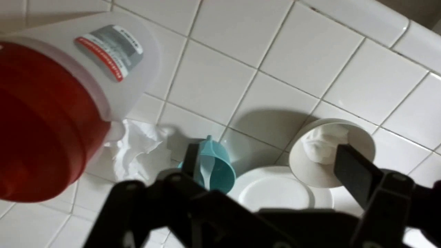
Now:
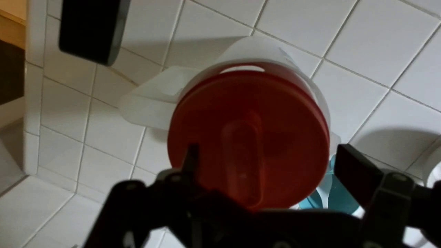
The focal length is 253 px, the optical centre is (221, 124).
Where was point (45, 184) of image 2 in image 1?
out of view
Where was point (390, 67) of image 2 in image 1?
[253, 47]
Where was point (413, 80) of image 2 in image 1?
[277, 60]
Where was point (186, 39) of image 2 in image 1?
[42, 14]
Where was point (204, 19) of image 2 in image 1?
out of view
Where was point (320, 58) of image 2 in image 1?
[185, 37]
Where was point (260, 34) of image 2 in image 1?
[120, 10]
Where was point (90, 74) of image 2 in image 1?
out of view
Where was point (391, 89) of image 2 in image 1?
[258, 70]
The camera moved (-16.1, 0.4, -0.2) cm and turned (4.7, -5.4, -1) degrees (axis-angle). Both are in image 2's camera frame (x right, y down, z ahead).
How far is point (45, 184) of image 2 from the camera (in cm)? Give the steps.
Match in image 1: out of view, so can't triangulate
Estimated depth ≈ 58.1 cm
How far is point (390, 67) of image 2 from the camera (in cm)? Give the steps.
Match in image 1: (253, 47)
Lens distortion: small
Corrected for the turn = (253, 47) rotated by (-4.7, 5.4, 1) degrees = (278, 69)
Disparity in x = 278 - 390 = -112 px
Pixels from centre = 278 - 221 = 57 px
Depth = (focal length · move right - pixels from centre · move ahead) / disparity = (253 · (-16.1) - 57 · (-0.2)) / (-112) = (-4073.3 - (-11.4)) / (-112) = -4061.9 / (-112) = 36.3 cm
